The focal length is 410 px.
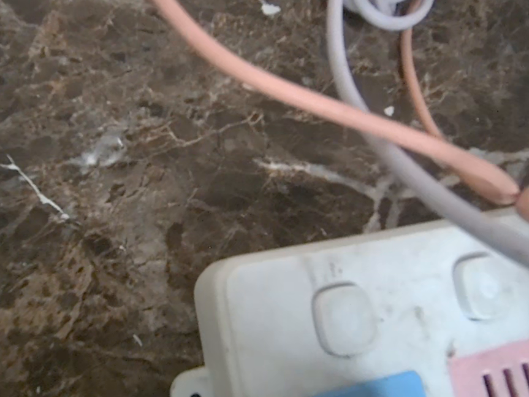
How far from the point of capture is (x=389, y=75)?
0.17 metres

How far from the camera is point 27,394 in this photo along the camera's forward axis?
10.0cm

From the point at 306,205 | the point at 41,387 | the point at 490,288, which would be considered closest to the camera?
the point at 41,387

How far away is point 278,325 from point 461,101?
12.5cm

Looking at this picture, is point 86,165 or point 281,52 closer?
point 86,165

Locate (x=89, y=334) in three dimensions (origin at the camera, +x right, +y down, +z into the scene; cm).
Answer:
(-5.0, 3.6, 11.0)

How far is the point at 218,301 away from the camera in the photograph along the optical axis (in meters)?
0.10

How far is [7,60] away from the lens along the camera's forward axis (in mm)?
117

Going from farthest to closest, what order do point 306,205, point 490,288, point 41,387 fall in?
point 306,205
point 490,288
point 41,387

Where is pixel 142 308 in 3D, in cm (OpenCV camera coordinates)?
(-3.7, 3.1, 11.7)

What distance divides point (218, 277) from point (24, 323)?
58 mm

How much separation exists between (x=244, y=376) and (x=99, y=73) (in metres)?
0.10

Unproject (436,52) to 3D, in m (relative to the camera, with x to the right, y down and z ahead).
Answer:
(0.065, -0.054, 0.182)

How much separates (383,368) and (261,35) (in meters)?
0.11

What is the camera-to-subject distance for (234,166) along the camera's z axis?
13.8 centimetres

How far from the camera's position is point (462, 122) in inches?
7.01

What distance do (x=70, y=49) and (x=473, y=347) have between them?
142 millimetres

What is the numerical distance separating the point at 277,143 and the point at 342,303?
2.33 inches

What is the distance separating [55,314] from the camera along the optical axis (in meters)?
0.11

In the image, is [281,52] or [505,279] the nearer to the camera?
[505,279]

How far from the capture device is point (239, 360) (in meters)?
0.10

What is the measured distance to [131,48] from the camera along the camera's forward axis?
134 millimetres
